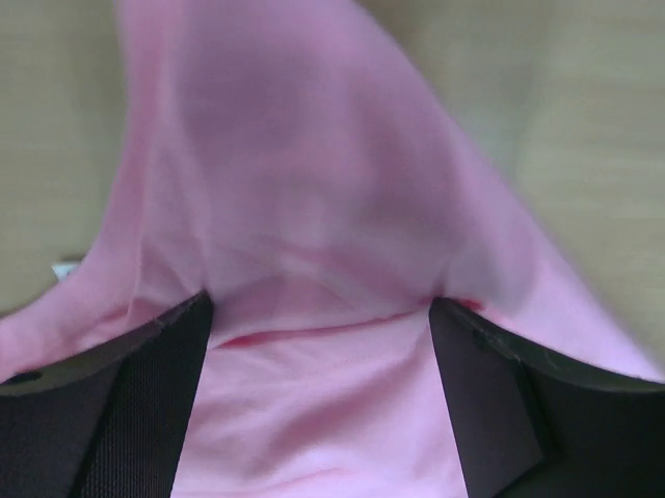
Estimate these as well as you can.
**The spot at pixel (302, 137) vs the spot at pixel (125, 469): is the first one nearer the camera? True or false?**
False.

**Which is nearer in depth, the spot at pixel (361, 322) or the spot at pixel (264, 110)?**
the spot at pixel (264, 110)

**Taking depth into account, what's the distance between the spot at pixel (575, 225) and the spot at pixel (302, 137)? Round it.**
~0.10 metres

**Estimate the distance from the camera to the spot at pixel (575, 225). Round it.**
About 0.15 metres from the camera.

